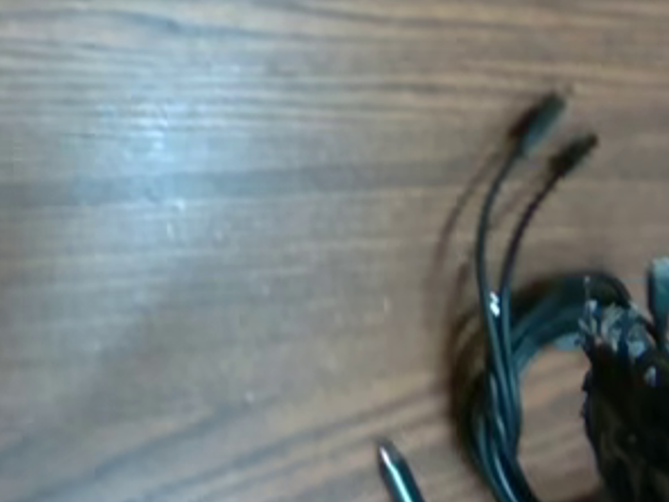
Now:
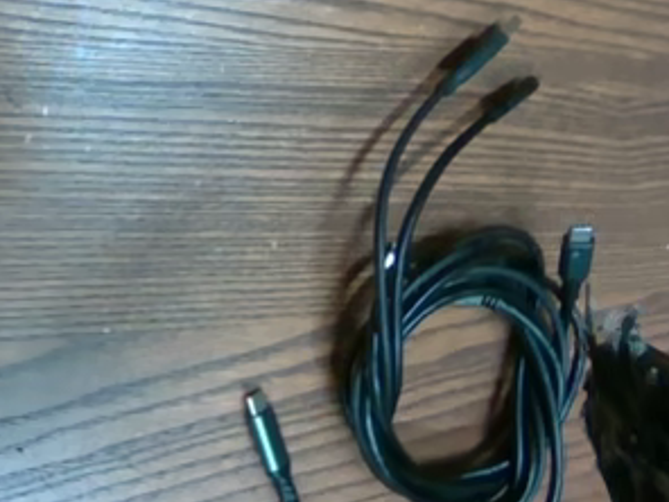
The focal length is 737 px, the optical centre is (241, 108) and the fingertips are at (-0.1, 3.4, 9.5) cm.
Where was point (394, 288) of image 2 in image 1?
[503, 336]
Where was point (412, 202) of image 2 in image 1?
[505, 258]
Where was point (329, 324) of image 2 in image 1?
[444, 378]
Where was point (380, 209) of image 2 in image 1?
[479, 266]
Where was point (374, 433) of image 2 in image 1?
[504, 473]
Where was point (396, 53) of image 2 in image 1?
[470, 126]
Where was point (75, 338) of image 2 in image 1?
[224, 406]
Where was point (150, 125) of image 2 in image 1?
[269, 209]
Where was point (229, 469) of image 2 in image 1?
out of view
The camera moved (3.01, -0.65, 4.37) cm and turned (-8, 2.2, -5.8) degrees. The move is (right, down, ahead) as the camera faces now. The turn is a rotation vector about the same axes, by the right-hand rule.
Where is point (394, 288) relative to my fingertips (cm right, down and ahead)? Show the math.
Same point in image 1: (503, 336)
Lens distortion: small
With the camera's turn undone = (503, 336) rotated by (8, -2.2, 5.8) degrees = (445, 248)
Disparity in x = 445 − 394 = 51 px
Pixels from centre = 445 − 241 = 204 px
Depth = (focal length × move right − pixels from centre × move ahead) ÷ disparity = (737 × 3.01 − 204 × 4.37) ÷ 51 = (2218.37 − 891.48) ÷ 51 = 1326.89 ÷ 51 = 26.0 cm
Right of the camera = (x − centre x) × depth ÷ focal length = (394 − 241) × 26.0 ÷ 737 = 5.4 cm
Down from the camera = (y − centre y) × depth ÷ focal length = (288 − 108) × 26.0 ÷ 737 = 6.4 cm
Offset = (right, down, depth) − fingertips = (5.4, 6.4, 26.0) − (-0.1, 3.4, 9.5) = (5.5, 3.0, 16.5) cm
Between the fingers? no
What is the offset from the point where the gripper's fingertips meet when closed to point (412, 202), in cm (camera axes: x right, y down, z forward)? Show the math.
Same point in image 1: (505, 258)
Lens distortion: small
With the camera's turn undone = (505, 258) rotated by (8, -2.2, 5.8) degrees = (458, 176)
Disparity in x = 458 − 412 = 46 px
Pixels from centre = 458 − 241 = 217 px
Depth = (focal length × move right − pixels from centre × move ahead) ÷ disparity = (737 × 3.01 − 217 × 4.37) ÷ 46 = (2218.37 − 948.29) ÷ 46 = 1270.08 ÷ 46 = 27.6 cm
Right of the camera = (x − centre x) × depth ÷ focal length = (412 − 241) × 27.6 ÷ 737 = 6.4 cm
Down from the camera = (y − centre y) × depth ÷ focal length = (202 − 108) × 27.6 ÷ 737 = 3.5 cm
Offset = (right, down, depth) − fingertips = (6.4, 3.5, 27.6) − (-0.1, 3.4, 9.5) = (6.5, 0.1, 18.1) cm
Between the fingers? no
